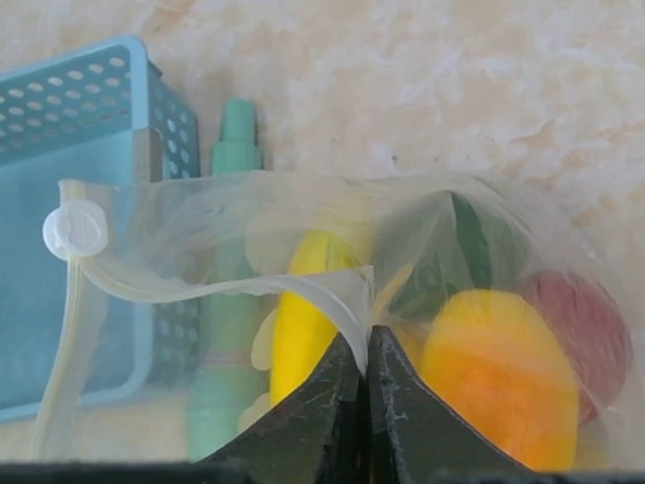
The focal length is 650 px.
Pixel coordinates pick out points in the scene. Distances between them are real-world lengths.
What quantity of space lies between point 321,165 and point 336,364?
310 mm

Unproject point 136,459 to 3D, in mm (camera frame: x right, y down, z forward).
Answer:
(-112, 133, 408)

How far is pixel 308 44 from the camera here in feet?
1.47

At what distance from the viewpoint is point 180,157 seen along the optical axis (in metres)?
0.41

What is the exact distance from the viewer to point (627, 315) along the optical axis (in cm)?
32.8

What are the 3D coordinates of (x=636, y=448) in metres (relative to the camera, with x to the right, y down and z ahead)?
(0.158, 0.103, 0.310)

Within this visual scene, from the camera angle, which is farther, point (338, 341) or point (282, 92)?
point (282, 92)

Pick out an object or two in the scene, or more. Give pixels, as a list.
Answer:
- zip-top bag (183,235)
- banana (306,318)

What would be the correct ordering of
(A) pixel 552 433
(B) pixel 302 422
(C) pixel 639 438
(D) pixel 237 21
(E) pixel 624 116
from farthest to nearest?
(D) pixel 237 21
(E) pixel 624 116
(C) pixel 639 438
(A) pixel 552 433
(B) pixel 302 422

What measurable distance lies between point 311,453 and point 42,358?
0.42m

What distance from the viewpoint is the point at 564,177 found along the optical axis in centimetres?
36.0

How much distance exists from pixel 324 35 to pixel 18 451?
0.34 metres

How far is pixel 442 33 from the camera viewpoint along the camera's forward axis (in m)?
0.41

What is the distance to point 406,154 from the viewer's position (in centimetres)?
39.9

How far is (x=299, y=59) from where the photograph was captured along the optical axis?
44.6 centimetres

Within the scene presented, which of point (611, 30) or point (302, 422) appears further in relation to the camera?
point (611, 30)

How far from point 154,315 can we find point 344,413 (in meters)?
0.26

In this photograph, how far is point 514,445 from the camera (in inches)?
8.76
